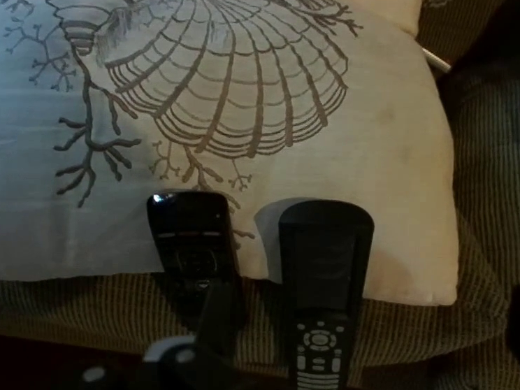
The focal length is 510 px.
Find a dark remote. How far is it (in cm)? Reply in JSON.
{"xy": [326, 228], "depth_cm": 32.9}
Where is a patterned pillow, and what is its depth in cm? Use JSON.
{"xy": [251, 95], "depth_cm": 36.9}
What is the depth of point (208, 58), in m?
0.368
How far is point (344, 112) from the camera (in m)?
0.380
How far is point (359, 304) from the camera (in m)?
0.379
